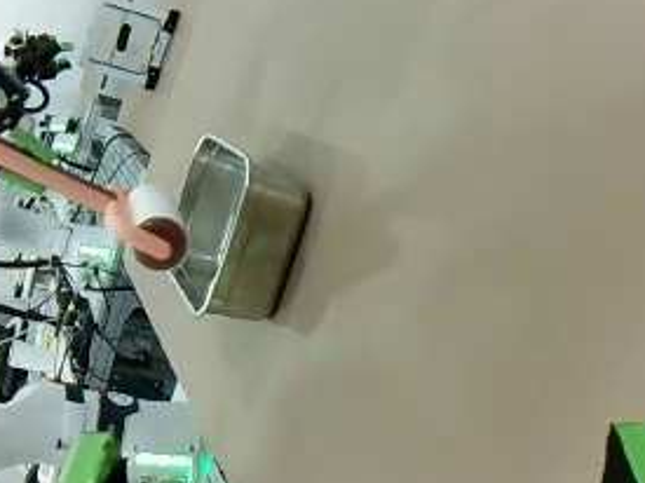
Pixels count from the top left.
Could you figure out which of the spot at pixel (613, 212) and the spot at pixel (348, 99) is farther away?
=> The spot at pixel (348, 99).
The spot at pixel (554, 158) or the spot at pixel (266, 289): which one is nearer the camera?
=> The spot at pixel (554, 158).
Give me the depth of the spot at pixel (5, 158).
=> 61.1 centimeters.
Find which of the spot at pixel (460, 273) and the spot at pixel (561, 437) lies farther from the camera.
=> The spot at pixel (460, 273).
